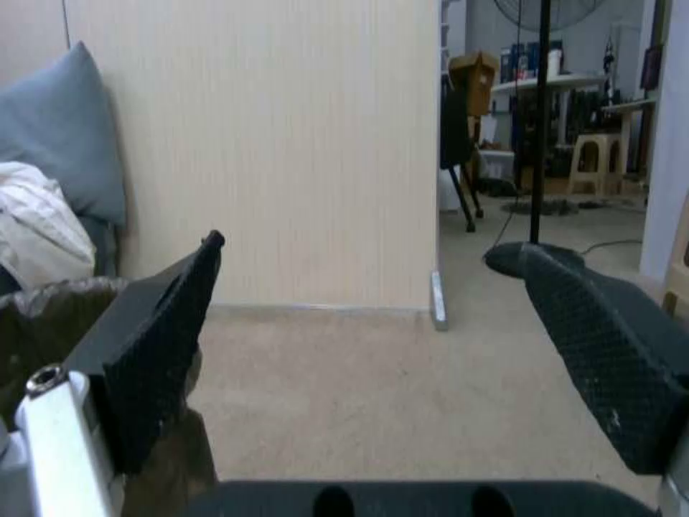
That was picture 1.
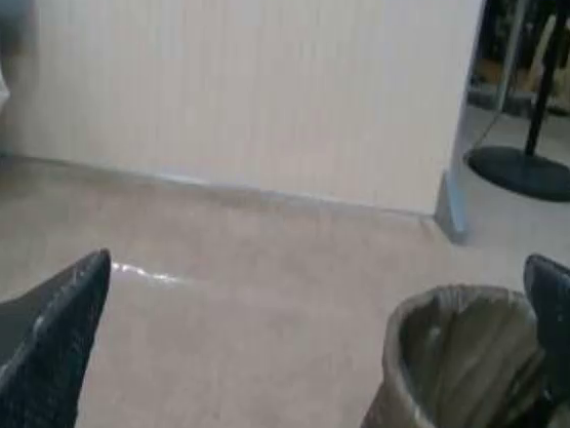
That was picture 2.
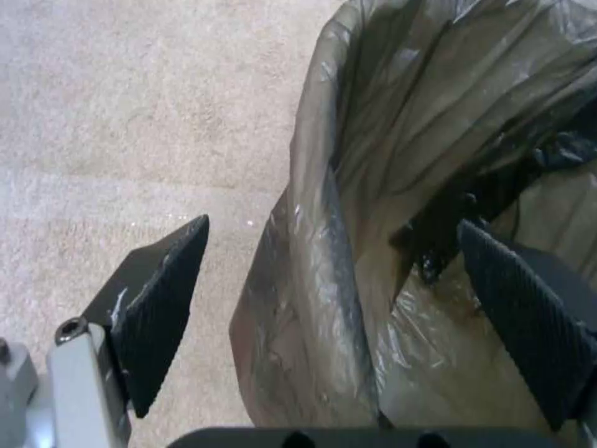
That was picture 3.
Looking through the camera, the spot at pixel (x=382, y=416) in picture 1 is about 0.8 meters away.
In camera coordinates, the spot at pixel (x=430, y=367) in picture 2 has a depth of 0.5 meters.
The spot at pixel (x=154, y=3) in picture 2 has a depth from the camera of 1.2 meters.
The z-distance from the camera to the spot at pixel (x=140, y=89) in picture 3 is 0.4 meters.
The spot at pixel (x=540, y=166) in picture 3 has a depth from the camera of 0.2 meters.
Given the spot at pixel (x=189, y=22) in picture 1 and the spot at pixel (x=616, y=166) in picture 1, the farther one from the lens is the spot at pixel (x=616, y=166) in picture 1.
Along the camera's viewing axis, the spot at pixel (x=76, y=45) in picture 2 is 1.2 meters out.
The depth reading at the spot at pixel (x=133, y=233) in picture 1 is 1.3 meters.
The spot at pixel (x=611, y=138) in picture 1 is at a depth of 2.9 meters.
